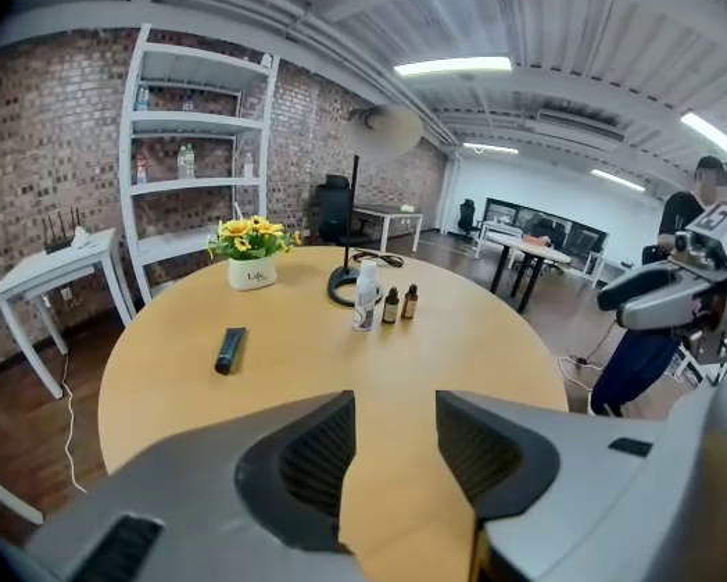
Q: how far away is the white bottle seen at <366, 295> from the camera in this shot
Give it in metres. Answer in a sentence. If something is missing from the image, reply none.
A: That's 0.39 metres.
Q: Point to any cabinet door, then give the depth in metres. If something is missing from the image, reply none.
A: none
